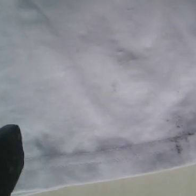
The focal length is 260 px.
Estimate the sideways and vertical offset of the smudged hem at column 116, row 158 from the gripper's line of sight. Reply in plain English. The horizontal and vertical correction to target the smudged hem at column 116, row 158 is 0.2 in to the left and 2.1 in down.
how far is the smudged hem at column 116, row 158 in front of gripper along the direction its pointing
Reply in plain English. The remaining forward travel before the fingers are even with the smudged hem at column 116, row 158 is 2.2 in.
